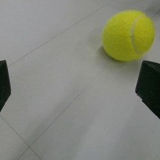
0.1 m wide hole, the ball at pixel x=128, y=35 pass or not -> Yes
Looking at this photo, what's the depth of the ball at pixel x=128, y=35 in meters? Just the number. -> 0.170
